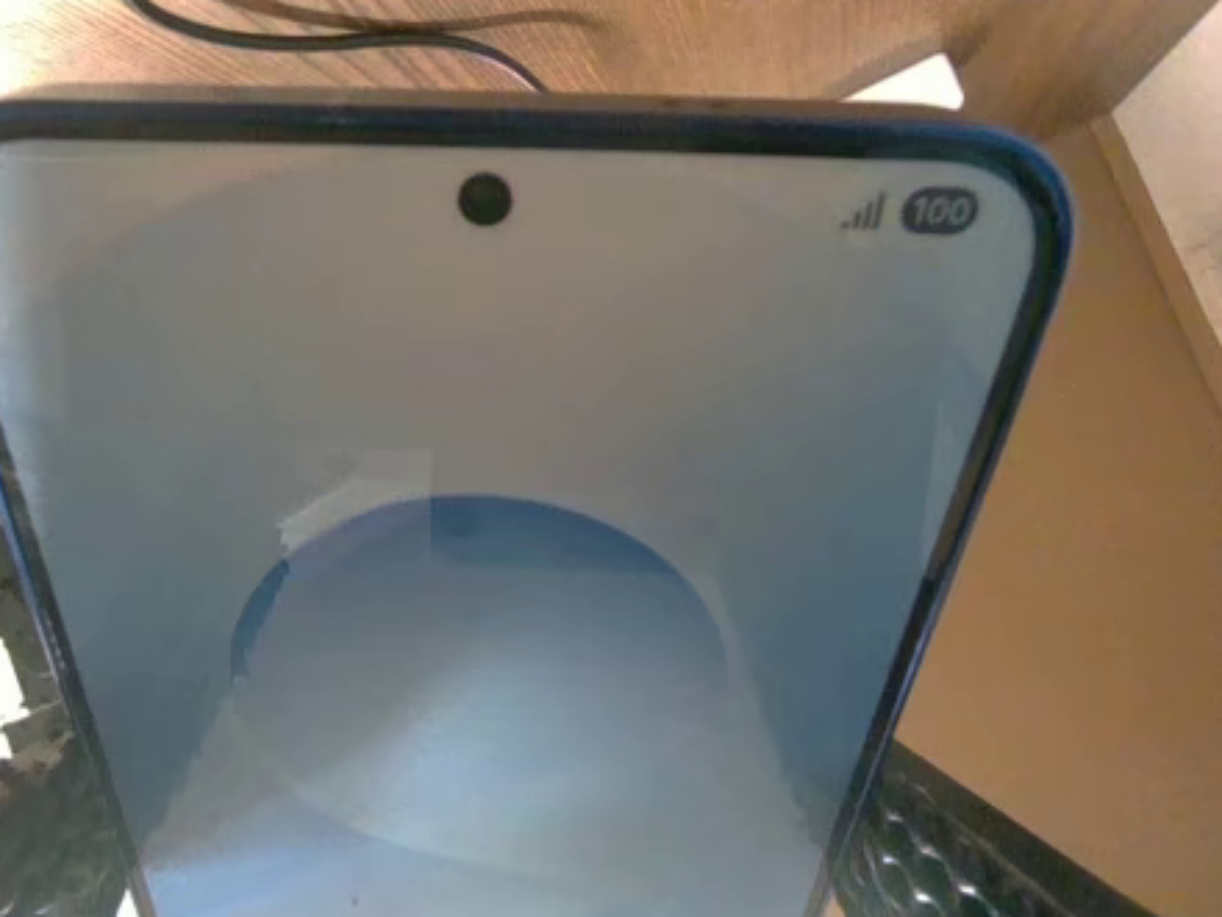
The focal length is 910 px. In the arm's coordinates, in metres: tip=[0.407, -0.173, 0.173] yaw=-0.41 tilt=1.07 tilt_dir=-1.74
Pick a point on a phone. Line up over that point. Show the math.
Phone: at (492, 401)
Spot straight below the gripper: (490, 778)
Error right in the picture ≈ 0.013 m
Error up in the picture ≈ 0.032 m
Picture right, in the arm's axes = (cos(yaw), sin(yaw)) = (cos(-0.41), sin(-0.41)) = (0.917, -0.399)
Picture up, in the arm's axes = (-sin(yaw), cos(yaw)) = (0.399, 0.917)
Move = error right * picture right + error up * picture up = 0.013 * (0.917, -0.399) + 0.032 * (0.399, 0.917) = (0.025, 0.024) m
Target = tip + move = (0.407, -0.173) + (0.025, 0.024) = (0.432, -0.149) m
Length of the move = sqrt(0.025^2 + 0.024^2) = 0.035 m
Lined up to begin with (within 0.02 m)? 0.035 >= 0.02, so no
